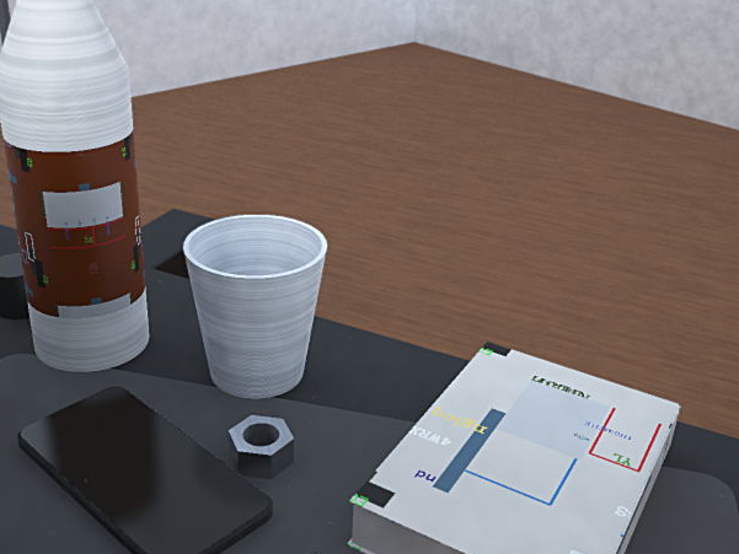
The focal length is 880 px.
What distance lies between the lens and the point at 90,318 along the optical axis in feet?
1.773

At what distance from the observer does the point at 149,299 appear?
0.647 meters

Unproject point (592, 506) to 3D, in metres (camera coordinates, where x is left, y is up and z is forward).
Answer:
(-0.107, -0.111, 0.434)

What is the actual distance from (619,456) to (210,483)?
214 mm

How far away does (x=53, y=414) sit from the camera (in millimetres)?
504

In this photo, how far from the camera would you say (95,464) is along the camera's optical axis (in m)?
0.469

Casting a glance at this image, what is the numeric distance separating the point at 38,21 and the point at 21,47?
17 millimetres

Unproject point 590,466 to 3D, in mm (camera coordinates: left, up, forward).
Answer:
(-113, -97, 460)

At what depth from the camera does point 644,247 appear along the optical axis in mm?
2702

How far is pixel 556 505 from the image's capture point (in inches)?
17.04

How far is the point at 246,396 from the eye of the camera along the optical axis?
0.542 m

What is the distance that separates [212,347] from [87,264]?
90 millimetres

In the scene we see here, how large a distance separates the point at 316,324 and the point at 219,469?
6.94 inches

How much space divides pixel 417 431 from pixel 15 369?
267mm

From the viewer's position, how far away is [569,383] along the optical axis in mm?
524

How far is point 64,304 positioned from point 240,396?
12.3 centimetres

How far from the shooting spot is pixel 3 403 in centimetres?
52.4

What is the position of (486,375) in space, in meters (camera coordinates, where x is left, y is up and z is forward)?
(-0.069, -0.058, 0.527)
